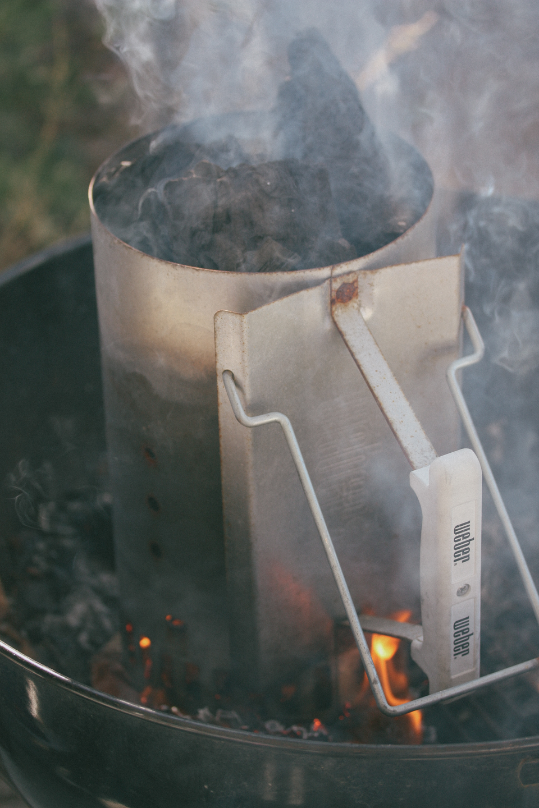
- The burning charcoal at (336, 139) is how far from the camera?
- The camera is 72.7cm from the burning charcoal at (336, 139).
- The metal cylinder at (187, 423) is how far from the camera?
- The camera is 68.5cm from the metal cylinder at (187, 423).
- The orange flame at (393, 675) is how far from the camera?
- The camera is 75.0cm from the orange flame at (393, 675).
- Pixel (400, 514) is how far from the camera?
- The camera is 71.4cm from pixel (400, 514).
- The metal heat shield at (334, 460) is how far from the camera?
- The camera is 68.1cm from the metal heat shield at (334, 460).
